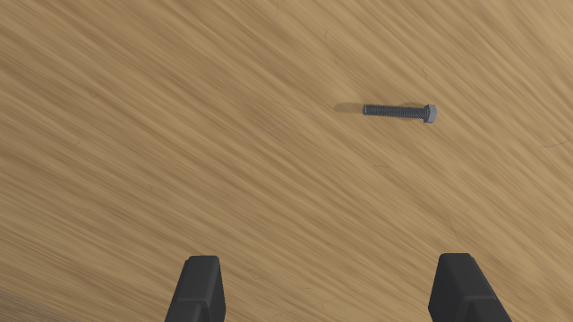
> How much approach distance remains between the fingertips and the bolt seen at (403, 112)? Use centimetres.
10.6
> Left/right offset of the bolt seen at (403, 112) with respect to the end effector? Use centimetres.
4.9 to the right
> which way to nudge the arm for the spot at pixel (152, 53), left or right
left
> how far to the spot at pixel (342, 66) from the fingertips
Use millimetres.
120
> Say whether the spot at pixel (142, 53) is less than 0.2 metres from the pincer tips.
Yes.
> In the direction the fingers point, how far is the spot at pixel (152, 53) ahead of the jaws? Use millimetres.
110
